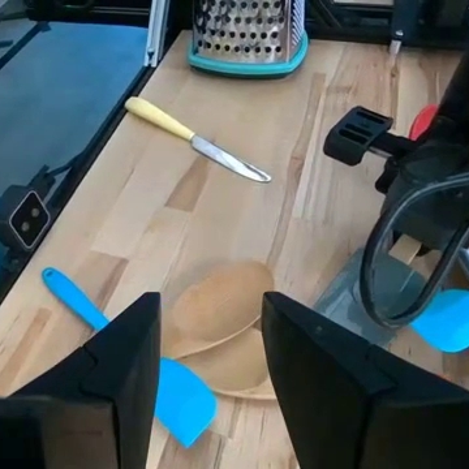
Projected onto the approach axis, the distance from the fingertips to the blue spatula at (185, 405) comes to 0.130m.
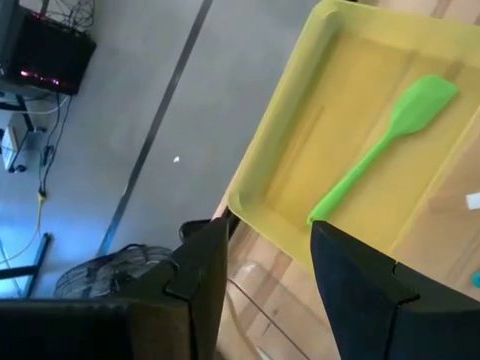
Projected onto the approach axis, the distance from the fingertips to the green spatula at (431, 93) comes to 0.234m.
